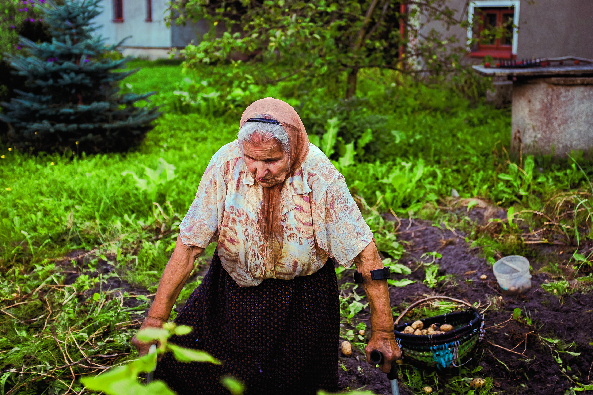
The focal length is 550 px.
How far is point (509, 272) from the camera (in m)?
3.557
